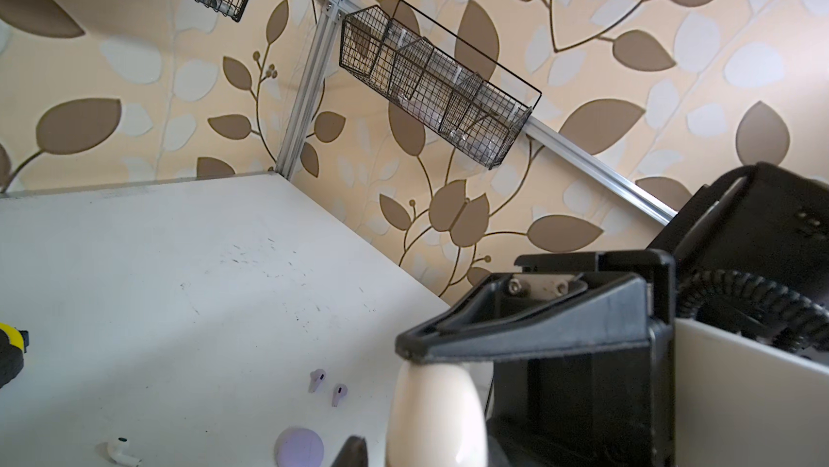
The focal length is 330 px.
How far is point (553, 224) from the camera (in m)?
0.721
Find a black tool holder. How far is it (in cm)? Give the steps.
Pixel: (395, 60)
Opposite edges: (345, 16), (519, 133)
Span in the image = √((519 − 345)² + (133 − 16)²) = 210 px
True span ≈ 43.5 cm
Depth = focal length × true span / span in the image = 330 × 43.5 / 210 = 68.4 cm
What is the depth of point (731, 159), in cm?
58.8
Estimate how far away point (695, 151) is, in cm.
60.1
